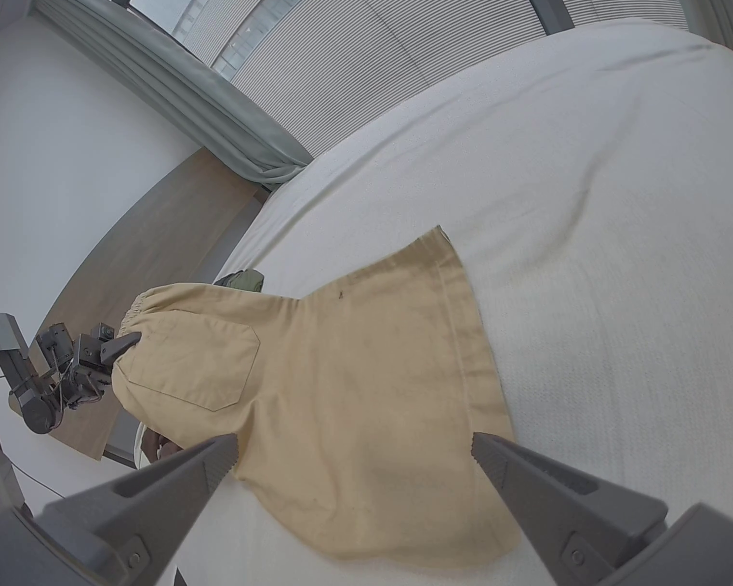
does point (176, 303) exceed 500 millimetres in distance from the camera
nope
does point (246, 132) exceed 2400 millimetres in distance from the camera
nope
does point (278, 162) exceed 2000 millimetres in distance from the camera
nope
